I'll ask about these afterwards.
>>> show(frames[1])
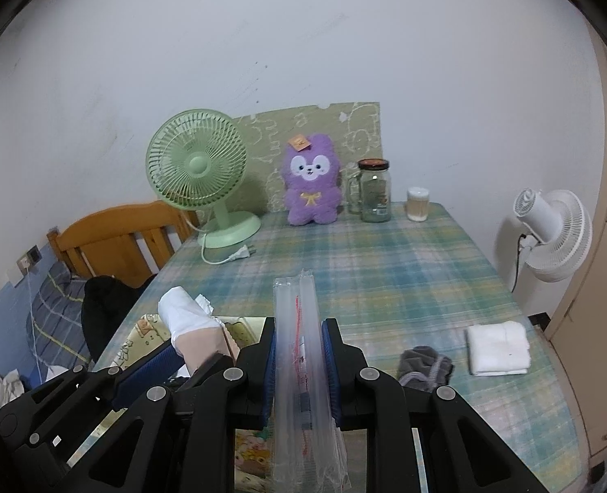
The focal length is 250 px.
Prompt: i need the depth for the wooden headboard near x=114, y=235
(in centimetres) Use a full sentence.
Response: In this image, the depth of the wooden headboard near x=114, y=235 is roughly 76.4 cm.

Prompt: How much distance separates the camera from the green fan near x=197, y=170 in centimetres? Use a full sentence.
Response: The range from the camera to the green fan near x=197, y=170 is 44.6 cm.

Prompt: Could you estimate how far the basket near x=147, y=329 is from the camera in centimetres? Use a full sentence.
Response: The camera's distance to the basket near x=147, y=329 comes out to 24.4 cm.

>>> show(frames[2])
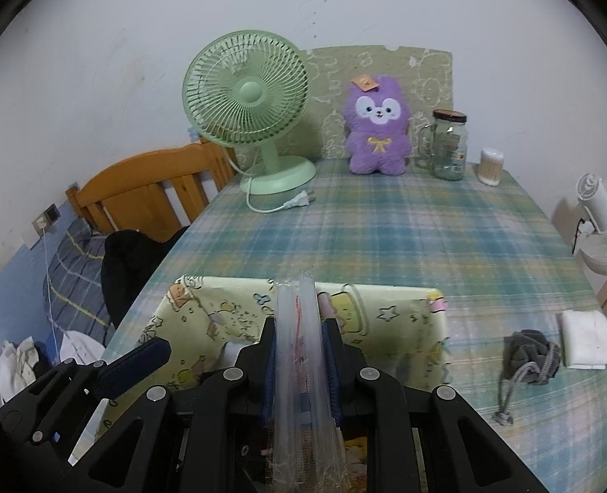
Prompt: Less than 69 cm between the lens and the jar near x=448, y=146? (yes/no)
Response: yes

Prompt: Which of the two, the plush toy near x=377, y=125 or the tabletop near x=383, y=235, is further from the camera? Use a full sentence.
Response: Ranking the plush toy near x=377, y=125 and the tabletop near x=383, y=235 by depth, the farther comes out as the plush toy.

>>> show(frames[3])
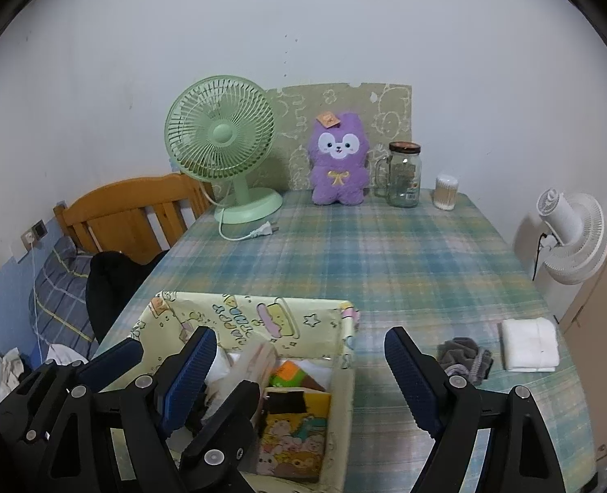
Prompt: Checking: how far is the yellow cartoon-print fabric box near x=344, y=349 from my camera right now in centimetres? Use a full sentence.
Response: The camera sees the yellow cartoon-print fabric box near x=344, y=349 at a depth of 16.1 cm.

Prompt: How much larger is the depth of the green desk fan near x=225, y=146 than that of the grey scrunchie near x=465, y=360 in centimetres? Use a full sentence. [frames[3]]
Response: Seen from the camera, the green desk fan near x=225, y=146 lies further off than the grey scrunchie near x=465, y=360 by about 22.9 cm.

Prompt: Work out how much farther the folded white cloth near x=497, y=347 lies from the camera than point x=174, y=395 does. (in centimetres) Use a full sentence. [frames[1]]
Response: Compared with point x=174, y=395, the folded white cloth near x=497, y=347 is farther from the lens by 15.3 cm.

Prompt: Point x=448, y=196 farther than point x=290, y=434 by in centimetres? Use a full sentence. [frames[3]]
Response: The depth of point x=448, y=196 exceeds that of point x=290, y=434 by 35.6 cm.

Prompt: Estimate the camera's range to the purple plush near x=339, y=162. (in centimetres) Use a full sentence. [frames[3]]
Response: Seen from the camera, the purple plush near x=339, y=162 lies at a depth of 52.9 cm.

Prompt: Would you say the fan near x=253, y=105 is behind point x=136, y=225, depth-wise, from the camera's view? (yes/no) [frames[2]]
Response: no

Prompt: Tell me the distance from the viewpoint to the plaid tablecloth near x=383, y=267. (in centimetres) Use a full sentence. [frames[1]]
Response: The distance from the camera to the plaid tablecloth near x=383, y=267 is 43.1 cm.

